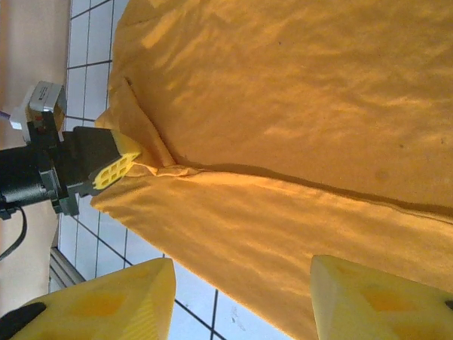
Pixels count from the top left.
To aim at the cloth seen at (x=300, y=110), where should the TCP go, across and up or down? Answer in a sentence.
Move 4.9 cm to the right and 0.4 cm up to align with the cloth.

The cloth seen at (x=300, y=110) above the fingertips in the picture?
Yes.

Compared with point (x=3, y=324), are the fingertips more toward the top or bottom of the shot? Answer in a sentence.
The fingertips are nearer the top of the shot than point (x=3, y=324).

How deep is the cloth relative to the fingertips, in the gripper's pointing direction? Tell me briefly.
16.1 cm in the pointing direction.

